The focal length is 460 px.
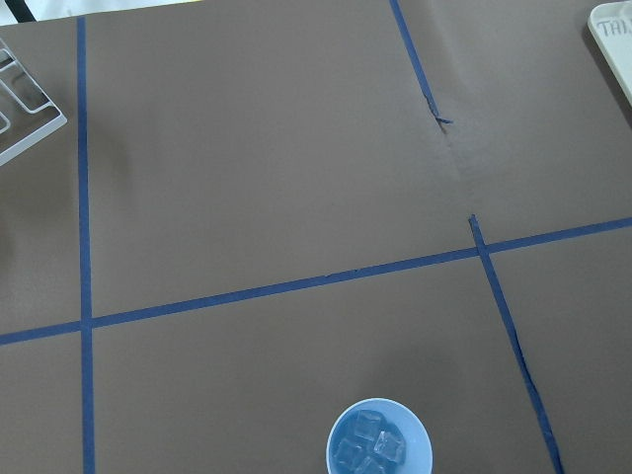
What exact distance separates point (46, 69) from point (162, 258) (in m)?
0.329

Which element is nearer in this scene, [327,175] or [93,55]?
[327,175]

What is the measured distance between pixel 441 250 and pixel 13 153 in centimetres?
50.4

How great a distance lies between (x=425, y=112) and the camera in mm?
585

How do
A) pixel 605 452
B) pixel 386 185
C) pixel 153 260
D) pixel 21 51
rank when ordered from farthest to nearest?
pixel 21 51
pixel 386 185
pixel 153 260
pixel 605 452

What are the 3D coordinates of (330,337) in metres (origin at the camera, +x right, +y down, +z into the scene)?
(0.013, 0.093, 0.437)

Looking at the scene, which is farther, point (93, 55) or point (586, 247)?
point (93, 55)

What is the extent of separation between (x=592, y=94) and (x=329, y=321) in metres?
0.473

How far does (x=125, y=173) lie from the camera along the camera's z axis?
0.530 metres

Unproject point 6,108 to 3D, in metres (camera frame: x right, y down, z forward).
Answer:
(-0.378, -0.161, 0.557)

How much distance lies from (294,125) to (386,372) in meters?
0.316

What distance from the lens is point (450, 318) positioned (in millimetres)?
448

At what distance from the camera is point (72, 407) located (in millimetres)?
403

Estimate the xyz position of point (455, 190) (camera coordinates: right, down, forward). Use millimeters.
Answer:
(159, -57, 525)

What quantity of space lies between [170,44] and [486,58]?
43.9 centimetres

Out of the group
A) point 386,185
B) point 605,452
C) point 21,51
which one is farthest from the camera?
point 21,51

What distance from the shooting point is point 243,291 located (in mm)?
459

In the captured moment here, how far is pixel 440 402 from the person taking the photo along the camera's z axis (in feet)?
1.341

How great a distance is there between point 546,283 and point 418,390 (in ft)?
0.582

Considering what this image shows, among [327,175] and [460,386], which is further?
[327,175]

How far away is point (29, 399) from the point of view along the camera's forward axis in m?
0.406

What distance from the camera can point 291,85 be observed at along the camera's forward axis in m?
0.606

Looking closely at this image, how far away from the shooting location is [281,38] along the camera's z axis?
649mm
